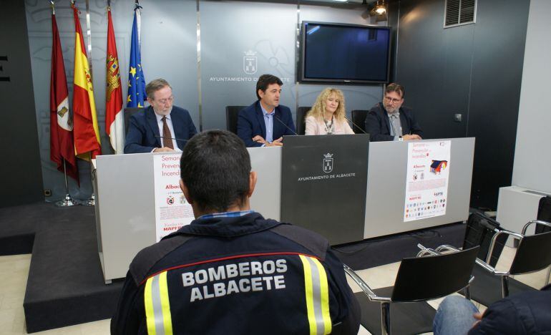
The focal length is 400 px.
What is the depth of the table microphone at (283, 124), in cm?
353.7
